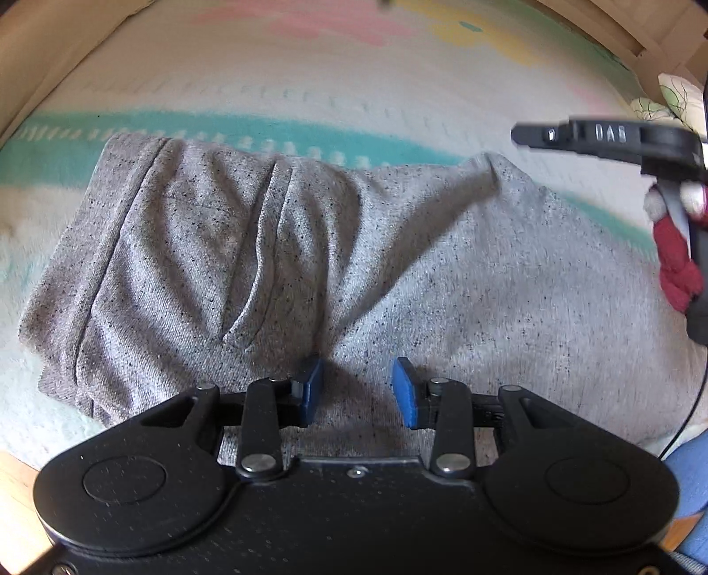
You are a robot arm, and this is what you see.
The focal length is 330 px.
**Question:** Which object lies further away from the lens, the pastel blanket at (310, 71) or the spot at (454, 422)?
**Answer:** the pastel blanket at (310, 71)

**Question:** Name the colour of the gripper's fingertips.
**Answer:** Blue

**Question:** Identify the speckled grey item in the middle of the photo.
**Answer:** A folded garment with a pocket

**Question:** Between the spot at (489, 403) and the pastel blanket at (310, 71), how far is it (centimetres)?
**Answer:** 34.3 centimeters

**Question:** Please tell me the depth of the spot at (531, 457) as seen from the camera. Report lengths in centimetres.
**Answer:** 5.7 centimeters

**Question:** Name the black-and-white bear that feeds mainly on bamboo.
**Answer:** Giant panda

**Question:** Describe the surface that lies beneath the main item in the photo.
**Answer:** It is a pale, pastel-patterned cloth with a teal band and pink and yellow shapes.

